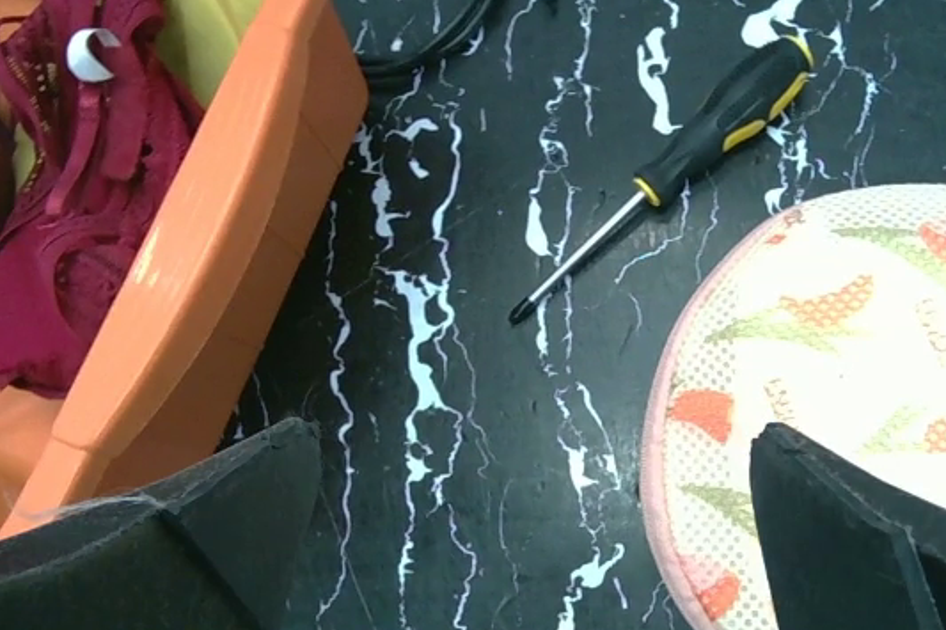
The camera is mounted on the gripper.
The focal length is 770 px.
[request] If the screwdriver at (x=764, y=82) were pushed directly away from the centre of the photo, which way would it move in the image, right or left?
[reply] Right.
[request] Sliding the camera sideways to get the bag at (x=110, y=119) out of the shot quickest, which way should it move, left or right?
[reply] Right.
